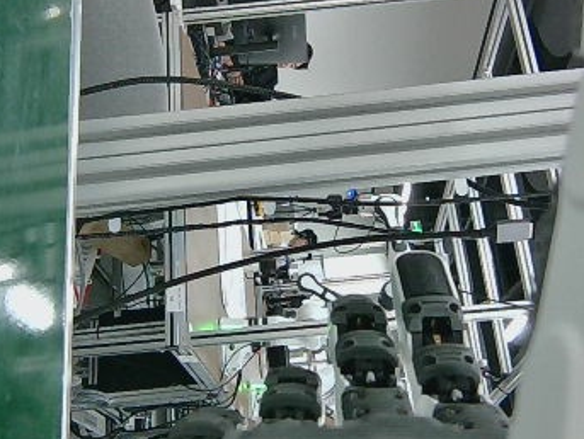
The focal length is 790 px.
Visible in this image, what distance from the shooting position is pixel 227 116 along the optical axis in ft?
1.706

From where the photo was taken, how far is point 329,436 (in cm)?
9.1

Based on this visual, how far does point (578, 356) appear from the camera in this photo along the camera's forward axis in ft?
0.229

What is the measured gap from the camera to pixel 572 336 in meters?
0.071

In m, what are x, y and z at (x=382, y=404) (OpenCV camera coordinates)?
(0.026, 0.054, 0.231)

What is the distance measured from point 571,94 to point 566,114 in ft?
0.050

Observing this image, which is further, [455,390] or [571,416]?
[455,390]

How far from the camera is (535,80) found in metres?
0.519

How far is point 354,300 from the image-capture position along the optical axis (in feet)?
0.737

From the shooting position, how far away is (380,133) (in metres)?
0.512

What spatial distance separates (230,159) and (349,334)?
0.306 metres

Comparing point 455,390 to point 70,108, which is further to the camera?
point 70,108

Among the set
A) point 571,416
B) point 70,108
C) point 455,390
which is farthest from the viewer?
point 70,108

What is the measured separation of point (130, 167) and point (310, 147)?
118 millimetres

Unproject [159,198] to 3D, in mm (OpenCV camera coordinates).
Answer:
(-86, -14, 510)

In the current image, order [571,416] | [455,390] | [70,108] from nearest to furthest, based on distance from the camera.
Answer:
[571,416]
[455,390]
[70,108]

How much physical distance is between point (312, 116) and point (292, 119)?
0.045ft

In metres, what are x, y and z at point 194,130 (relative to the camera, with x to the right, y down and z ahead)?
(-0.064, -0.059, 0.519)

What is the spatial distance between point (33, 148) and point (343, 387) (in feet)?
0.599

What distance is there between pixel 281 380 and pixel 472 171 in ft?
1.067

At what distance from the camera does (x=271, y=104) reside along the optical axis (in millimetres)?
522

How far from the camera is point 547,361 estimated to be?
0.237 ft
